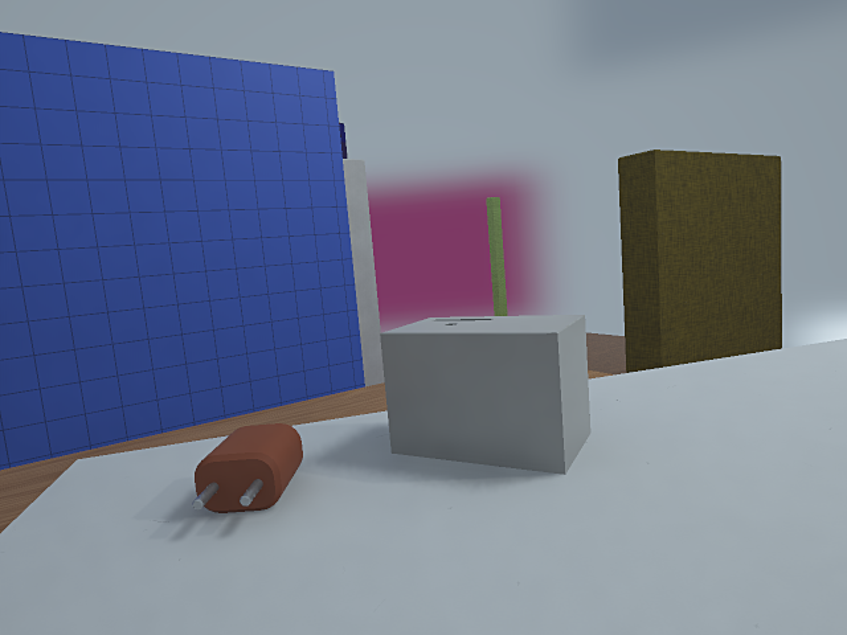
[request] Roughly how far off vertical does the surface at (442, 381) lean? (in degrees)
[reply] About 0°.
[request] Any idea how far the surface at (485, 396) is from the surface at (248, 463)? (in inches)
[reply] About 4.3 inches.
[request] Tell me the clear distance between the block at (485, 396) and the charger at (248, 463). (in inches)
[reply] About 1.8 inches.
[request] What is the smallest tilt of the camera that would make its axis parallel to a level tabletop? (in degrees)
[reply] About 7°.
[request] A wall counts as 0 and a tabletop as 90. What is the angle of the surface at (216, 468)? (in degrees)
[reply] About 1°.
